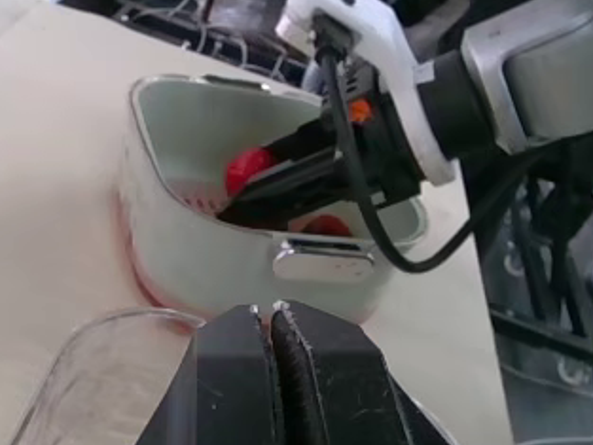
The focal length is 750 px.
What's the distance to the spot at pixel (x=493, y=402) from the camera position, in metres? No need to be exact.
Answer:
0.41
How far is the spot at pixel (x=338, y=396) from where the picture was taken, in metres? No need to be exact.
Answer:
0.07
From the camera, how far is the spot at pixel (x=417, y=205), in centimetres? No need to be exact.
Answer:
37
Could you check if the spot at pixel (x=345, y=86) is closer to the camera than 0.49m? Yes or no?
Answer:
Yes
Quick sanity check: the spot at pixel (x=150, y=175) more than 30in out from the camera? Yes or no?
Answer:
No
